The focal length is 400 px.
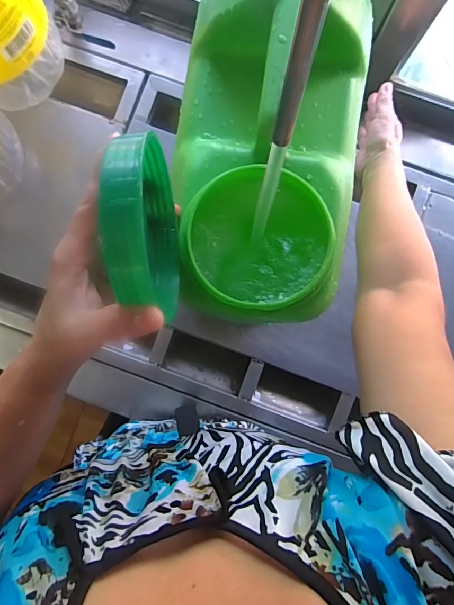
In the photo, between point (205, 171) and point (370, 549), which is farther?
point (205, 171)

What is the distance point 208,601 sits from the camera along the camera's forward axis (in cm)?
20.8

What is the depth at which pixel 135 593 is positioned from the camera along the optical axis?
0.217 meters

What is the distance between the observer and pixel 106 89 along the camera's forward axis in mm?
810

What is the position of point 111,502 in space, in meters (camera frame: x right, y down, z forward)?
(-0.080, 0.139, 0.277)

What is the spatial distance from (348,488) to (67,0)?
0.854m

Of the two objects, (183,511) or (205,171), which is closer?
(183,511)

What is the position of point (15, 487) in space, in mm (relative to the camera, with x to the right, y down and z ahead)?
(-170, 149, 321)

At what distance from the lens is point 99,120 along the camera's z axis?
0.754 meters

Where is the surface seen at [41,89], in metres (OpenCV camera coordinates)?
(-0.341, -0.392, 0.740)

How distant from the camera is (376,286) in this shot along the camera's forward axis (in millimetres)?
410

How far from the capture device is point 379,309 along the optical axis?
377mm

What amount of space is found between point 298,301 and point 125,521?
0.652ft

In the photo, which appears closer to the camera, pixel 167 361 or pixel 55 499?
pixel 55 499

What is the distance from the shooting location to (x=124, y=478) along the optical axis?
0.999 ft

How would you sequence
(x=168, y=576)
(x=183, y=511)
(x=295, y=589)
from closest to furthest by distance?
(x=295, y=589) → (x=168, y=576) → (x=183, y=511)

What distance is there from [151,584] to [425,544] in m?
0.149

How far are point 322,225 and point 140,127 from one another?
562mm

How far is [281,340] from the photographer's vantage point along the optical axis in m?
0.727

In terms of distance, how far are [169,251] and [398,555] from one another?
0.251 meters

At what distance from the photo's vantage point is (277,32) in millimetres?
310

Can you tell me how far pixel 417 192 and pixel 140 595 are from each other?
2.447ft

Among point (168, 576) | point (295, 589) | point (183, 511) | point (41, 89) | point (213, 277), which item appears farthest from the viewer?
point (41, 89)
